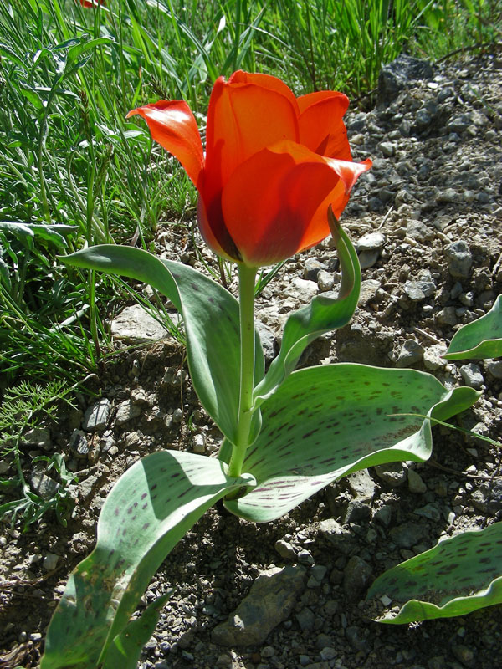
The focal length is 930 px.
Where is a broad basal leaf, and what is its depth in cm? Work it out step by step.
Location: (340, 431)
Edges: (227, 501), (470, 388)
Span in the image = √((470 − 227)² + (501 − 388)²) = 268 px
True span ≈ 15.1 cm
Distance = focal length × true span ÷ span in the image = 930 × 15.1 ÷ 268 = 52.4 cm
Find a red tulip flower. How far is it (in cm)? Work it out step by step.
Location: (261, 165)
Edges: (161, 101), (338, 217)
Span in the image = √((338 − 161)² + (217 − 101)²) = 212 px
True span ≈ 9.4 cm
Distance = focal length × true span ÷ span in the image = 930 × 9.4 ÷ 212 = 41.2 cm
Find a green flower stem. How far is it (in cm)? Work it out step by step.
Location: (245, 366)
Edges: (238, 475), (248, 268)
Span in the image = √((248 − 238)² + (475 − 268)²) = 207 px
True span ≈ 10.6 cm
Distance = focal length × true span ÷ span in the image = 930 × 10.6 ÷ 207 = 47.6 cm
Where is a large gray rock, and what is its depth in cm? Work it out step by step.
Location: (262, 607)
Edges: (220, 645), (303, 568)
Span in the image = √((303 − 220)² + (645 − 568)²) = 113 px
True span ≈ 6.2 cm
Distance = focal length × true span ÷ span in the image = 930 × 6.2 ÷ 113 = 51.0 cm
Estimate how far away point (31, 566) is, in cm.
55.0
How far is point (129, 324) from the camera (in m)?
0.656
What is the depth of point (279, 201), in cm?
41.6
